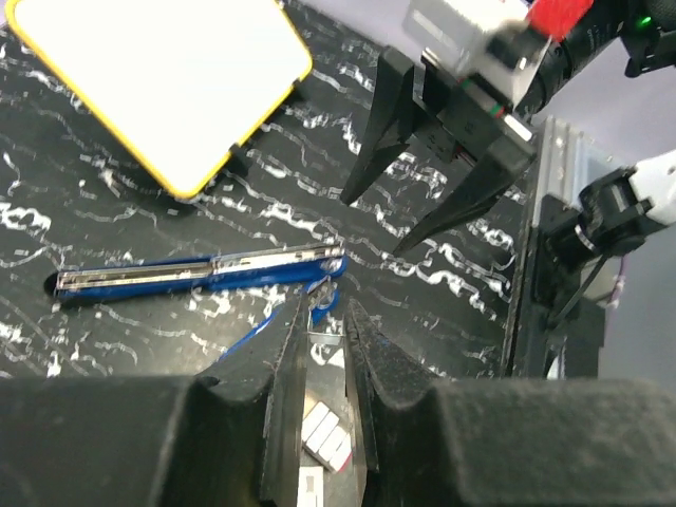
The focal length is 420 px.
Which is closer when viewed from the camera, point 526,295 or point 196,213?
point 196,213

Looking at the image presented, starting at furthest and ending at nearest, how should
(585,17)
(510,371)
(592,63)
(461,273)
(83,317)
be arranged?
(592,63) → (461,273) → (510,371) → (83,317) → (585,17)

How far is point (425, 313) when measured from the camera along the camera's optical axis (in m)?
0.482

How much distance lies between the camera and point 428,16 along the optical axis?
187 mm

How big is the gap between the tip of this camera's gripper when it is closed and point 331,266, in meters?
0.312

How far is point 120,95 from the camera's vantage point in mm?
385

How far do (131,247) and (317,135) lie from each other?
0.277 meters

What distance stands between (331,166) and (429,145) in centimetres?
23.3

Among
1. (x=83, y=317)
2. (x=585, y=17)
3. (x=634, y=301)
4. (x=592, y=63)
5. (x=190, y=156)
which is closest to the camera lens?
(x=585, y=17)

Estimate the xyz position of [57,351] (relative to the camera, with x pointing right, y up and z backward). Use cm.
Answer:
(-23.6, -8.2, -35.5)

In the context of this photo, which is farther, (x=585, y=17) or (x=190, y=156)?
(x=190, y=156)

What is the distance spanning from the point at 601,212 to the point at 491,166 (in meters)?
0.340

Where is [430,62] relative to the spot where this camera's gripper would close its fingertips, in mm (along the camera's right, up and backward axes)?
(63, 137, -102)

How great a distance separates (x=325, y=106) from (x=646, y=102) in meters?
0.528

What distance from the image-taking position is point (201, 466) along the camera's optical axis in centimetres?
3.9

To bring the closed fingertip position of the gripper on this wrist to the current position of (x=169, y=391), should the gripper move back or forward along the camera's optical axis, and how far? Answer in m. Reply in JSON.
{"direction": "back", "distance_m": 0.116}

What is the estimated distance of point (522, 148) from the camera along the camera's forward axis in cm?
22.0

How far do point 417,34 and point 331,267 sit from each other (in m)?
0.291

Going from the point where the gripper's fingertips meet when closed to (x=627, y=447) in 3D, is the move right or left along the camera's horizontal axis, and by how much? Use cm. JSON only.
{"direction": "right", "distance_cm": 2.4}

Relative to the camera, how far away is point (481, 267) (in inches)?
21.17

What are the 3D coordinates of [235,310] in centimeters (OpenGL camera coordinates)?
(-9.6, -5.4, -41.7)

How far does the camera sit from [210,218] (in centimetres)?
45.5

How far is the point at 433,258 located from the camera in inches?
20.54

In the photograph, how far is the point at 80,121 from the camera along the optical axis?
1.508 feet

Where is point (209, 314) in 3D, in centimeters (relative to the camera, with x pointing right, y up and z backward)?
(-11.9, -5.7, -40.8)

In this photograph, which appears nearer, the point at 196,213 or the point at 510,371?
the point at 196,213

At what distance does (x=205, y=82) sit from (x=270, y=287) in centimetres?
23.6
